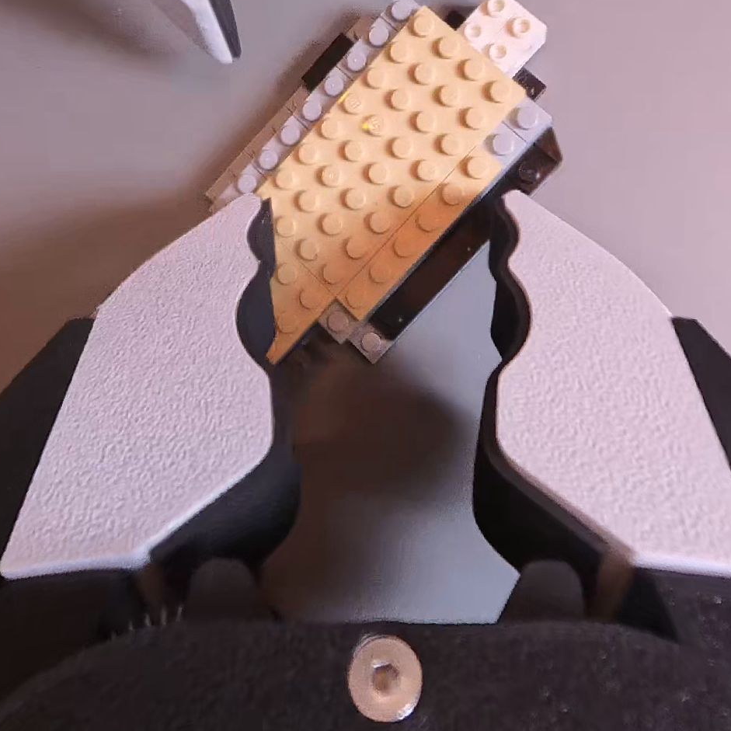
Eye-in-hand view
[request] Estimate how far from the lens the surface at x=290, y=409 is. (in cm)
[reply] ~17.4 cm
[request] Distance, the surface at x=701, y=571 to the surface at x=352, y=606 (cm)?
[reply] ~12.3 cm
[request] The surface at x=367, y=465 — depth (cm)?
[reply] ~17.1 cm
[request] Please report the distance between the lens and the surface at x=221, y=540. (in cm)
[reply] ~7.4 cm
[request] What's the camera-distance offset of the surface at x=352, y=606 beyond the surface at x=701, y=571 (cm)?
[reply] ~11.1 cm
[request] Which is farther from the spot the photo was taken from, the surface at x=507, y=499 or the surface at x=116, y=155?
[reply] the surface at x=116, y=155
[request] Based on this photo, what's the distance between the surface at x=290, y=409 and the surface at x=507, y=499 (cm)?
[reply] ~10.5 cm
